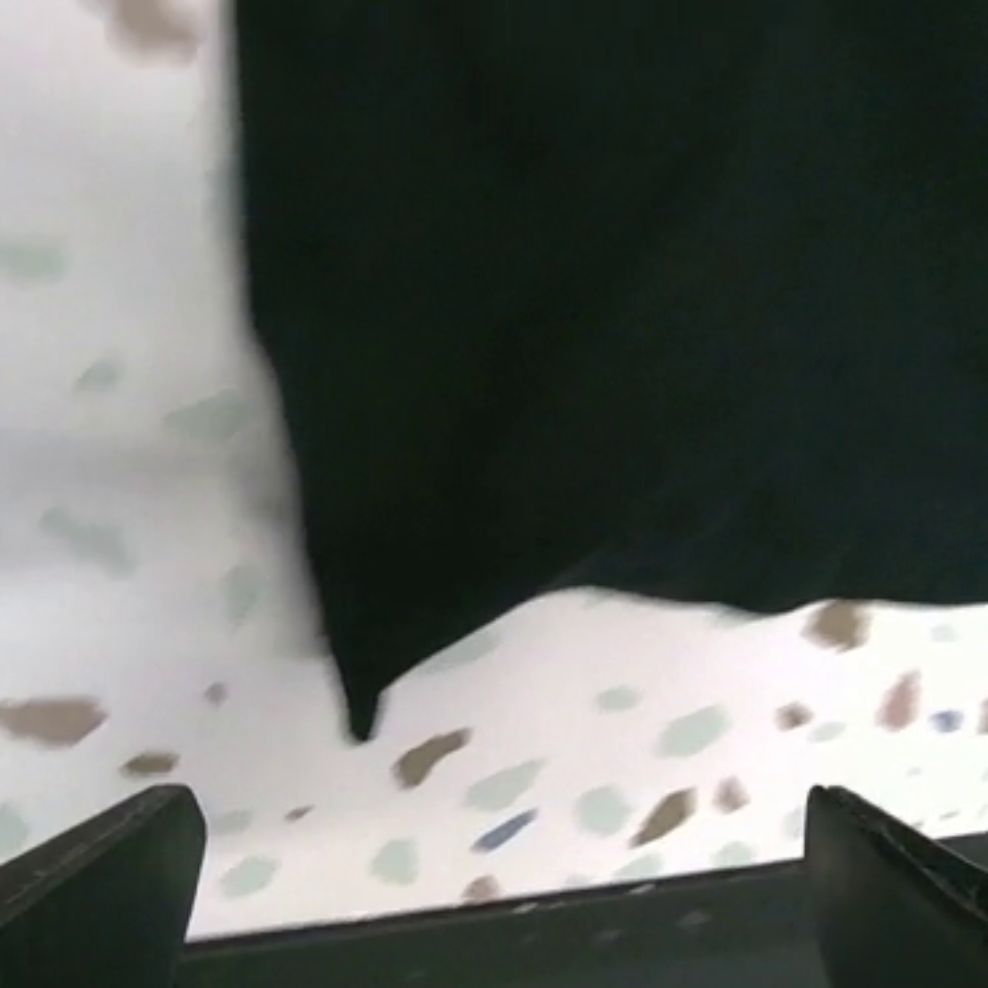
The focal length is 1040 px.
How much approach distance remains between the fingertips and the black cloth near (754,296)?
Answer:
0.11 m
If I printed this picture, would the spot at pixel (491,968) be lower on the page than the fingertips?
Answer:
yes
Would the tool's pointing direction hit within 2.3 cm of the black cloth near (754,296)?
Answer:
no
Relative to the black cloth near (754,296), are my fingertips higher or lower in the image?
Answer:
lower
